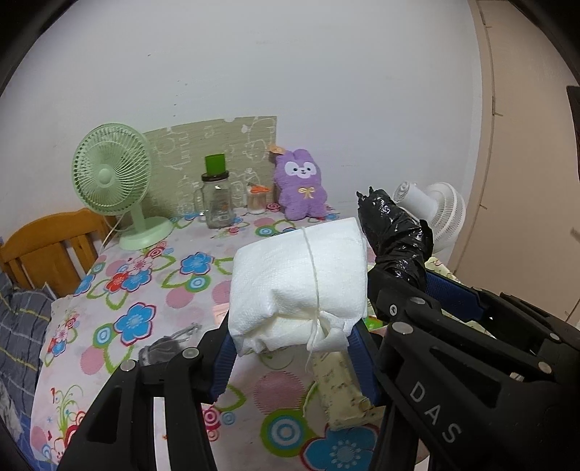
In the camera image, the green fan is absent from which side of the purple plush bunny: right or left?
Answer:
right
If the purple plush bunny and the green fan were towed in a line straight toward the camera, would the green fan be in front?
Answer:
yes
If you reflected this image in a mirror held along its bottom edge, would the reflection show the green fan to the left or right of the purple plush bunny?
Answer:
left
